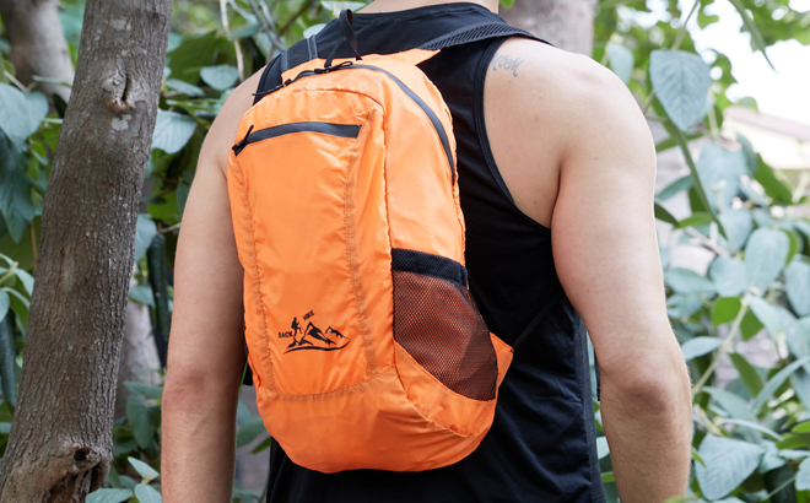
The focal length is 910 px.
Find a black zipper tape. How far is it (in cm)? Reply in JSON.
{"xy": [298, 129], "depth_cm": 89.5}
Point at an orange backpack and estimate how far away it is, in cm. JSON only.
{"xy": [360, 265], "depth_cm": 86.3}
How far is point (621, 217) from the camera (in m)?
0.899
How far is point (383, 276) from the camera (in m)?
0.860
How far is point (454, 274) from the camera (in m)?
0.882
